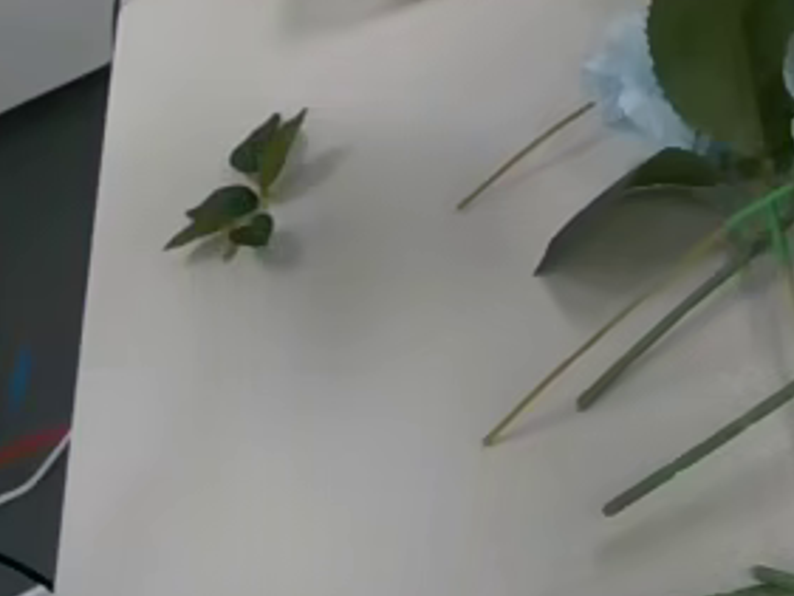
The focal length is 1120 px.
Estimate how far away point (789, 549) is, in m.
0.408
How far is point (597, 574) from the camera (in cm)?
43.2
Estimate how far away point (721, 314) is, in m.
0.498
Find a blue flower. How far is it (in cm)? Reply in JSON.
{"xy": [623, 80], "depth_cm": 51.1}
